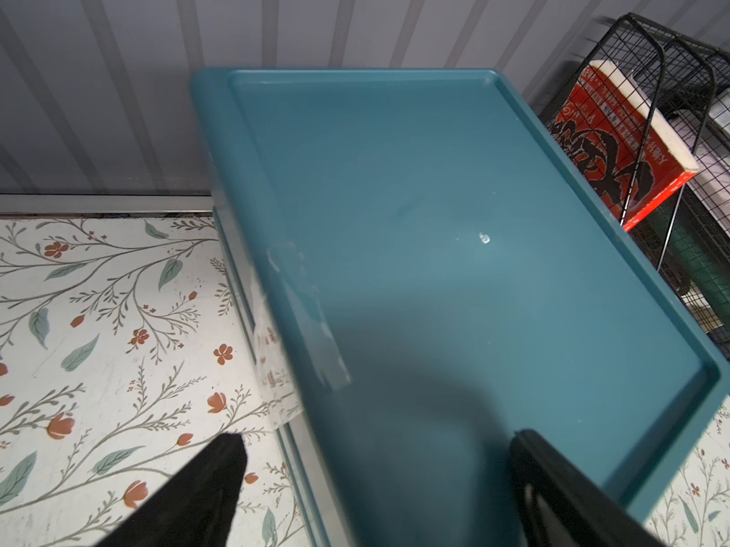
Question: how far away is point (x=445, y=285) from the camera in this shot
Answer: around 11.7 centimetres

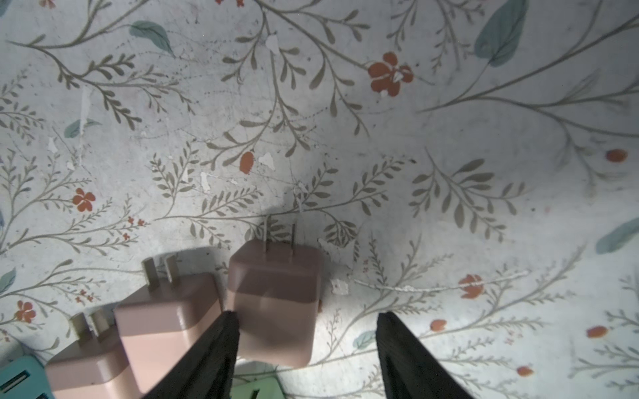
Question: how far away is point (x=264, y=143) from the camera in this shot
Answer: around 11.6 centimetres

